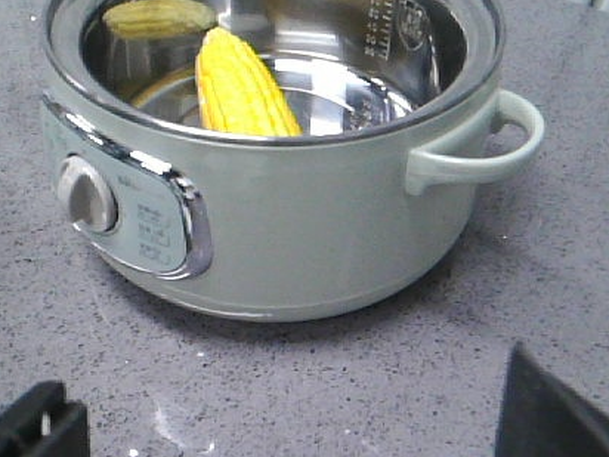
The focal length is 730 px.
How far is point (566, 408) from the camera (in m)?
0.096
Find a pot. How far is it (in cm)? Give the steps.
Pixel: (293, 232)
Edge pixels: (51, 152), (497, 88)
Span in pixels = sqrt((497 - 51)**2 + (152 - 88)**2) = 451 px
Real span ~ 21.9 cm
Distance from the camera = focal length * real span / span in pixels = 730 * 21.9 / 451 = 35.4 cm
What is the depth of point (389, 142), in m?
0.312
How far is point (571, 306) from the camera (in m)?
0.417
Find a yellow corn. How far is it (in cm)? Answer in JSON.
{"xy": [243, 85], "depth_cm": 41.0}
